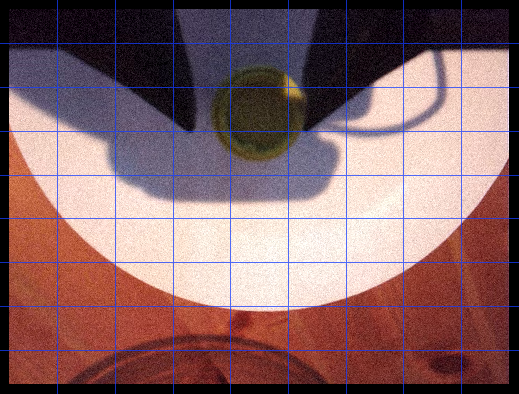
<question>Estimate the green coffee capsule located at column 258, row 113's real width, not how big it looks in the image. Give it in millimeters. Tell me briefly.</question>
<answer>That'd be about 30 mm.</answer>
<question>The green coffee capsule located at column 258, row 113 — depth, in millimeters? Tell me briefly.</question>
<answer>116 mm from the camera.</answer>
